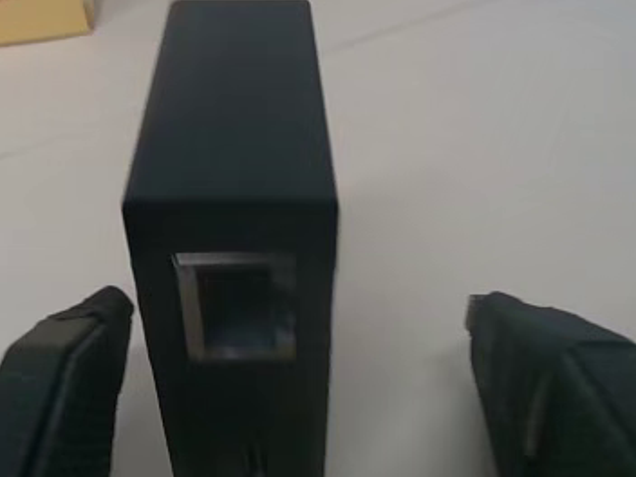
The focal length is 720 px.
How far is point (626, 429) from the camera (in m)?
0.065
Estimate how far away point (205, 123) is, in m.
0.074
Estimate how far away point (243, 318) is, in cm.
6.8
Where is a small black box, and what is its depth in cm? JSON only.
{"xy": [232, 203], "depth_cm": 6.3}
